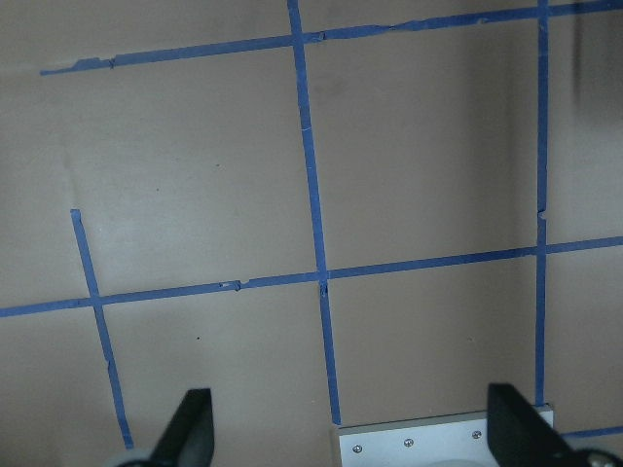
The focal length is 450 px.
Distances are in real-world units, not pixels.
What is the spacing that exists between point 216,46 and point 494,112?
0.280m

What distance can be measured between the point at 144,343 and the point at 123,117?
0.800ft

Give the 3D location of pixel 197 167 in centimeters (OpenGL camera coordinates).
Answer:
(-11.8, 6.7, -45.8)

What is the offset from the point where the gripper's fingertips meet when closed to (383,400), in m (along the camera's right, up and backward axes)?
(0.069, -0.137, -0.367)

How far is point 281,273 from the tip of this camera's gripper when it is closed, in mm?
330

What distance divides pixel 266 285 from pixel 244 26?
0.853 ft

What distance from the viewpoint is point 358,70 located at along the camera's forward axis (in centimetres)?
44.0

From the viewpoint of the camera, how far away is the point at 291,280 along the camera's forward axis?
0.489 m

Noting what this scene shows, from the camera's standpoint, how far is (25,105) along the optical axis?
44.0 cm

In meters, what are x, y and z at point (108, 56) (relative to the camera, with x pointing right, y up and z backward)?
(-0.196, 0.169, -0.431)

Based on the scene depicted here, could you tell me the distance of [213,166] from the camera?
1.504 ft

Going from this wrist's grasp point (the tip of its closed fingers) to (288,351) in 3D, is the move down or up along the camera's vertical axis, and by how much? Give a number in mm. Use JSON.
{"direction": "down", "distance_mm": 75}

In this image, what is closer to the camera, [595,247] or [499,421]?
[499,421]

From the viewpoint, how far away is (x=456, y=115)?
45.2 centimetres

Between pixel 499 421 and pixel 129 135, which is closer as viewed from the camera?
pixel 499 421

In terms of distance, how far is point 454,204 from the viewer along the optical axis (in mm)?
474

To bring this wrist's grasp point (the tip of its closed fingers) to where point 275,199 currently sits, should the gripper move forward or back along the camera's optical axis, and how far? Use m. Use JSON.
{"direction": "forward", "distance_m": 0.308}

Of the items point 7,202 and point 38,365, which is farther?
point 38,365

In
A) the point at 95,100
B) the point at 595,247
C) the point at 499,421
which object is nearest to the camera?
the point at 499,421

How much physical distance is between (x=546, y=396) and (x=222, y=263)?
1.337 ft

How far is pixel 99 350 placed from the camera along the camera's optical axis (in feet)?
1.650

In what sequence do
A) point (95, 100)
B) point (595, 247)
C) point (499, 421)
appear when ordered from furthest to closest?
1. point (595, 247)
2. point (95, 100)
3. point (499, 421)

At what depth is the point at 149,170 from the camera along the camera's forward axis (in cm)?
45.8

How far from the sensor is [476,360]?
51.8 centimetres

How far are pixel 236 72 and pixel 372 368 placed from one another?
0.349m

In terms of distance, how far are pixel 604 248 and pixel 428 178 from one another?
212mm

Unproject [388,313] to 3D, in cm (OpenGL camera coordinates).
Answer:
(8.3, -8.9, -50.1)
